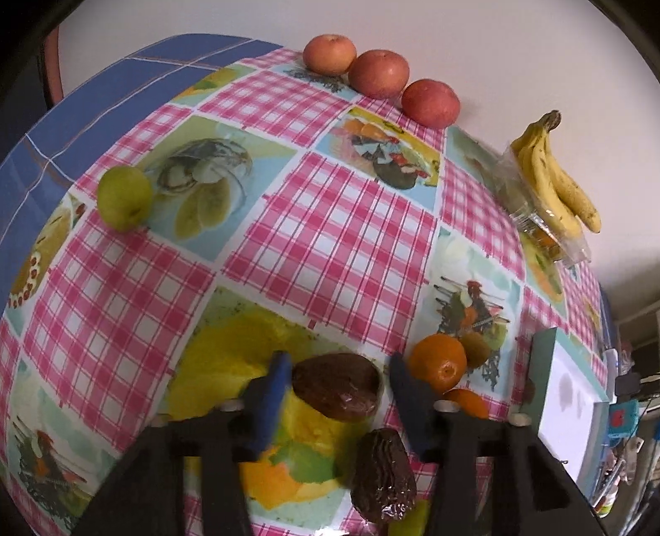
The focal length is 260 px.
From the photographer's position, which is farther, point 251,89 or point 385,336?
point 251,89

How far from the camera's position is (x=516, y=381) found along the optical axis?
0.17m

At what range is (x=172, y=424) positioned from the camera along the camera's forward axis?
0.202ft

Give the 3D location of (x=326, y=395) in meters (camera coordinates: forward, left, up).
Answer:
(0.105, 0.002, -0.057)

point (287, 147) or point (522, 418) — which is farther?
point (287, 147)

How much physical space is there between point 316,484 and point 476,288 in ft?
0.61

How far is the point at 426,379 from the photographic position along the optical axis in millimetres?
125

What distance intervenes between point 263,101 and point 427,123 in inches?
7.91

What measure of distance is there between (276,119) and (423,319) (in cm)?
20.6

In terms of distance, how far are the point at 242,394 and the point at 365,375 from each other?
2.21 inches

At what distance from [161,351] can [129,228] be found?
7.5 centimetres

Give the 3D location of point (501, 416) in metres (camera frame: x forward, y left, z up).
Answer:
(0.149, -0.142, -0.119)

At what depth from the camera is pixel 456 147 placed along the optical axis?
0.29 m

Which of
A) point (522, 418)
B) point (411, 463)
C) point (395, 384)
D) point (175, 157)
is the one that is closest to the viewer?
point (522, 418)

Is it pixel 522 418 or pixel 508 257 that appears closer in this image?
pixel 522 418

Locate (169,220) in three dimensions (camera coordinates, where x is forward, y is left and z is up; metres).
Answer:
(0.139, 0.102, 0.032)

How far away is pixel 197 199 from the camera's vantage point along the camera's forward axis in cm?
15.1

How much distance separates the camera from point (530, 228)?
25.2 centimetres

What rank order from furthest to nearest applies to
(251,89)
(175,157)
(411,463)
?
(251,89), (175,157), (411,463)

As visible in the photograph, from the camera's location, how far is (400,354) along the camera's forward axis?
0.354 feet

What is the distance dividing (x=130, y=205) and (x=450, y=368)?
205 mm

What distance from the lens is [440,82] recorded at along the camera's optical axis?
0.25 meters

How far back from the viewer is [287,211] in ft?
0.54
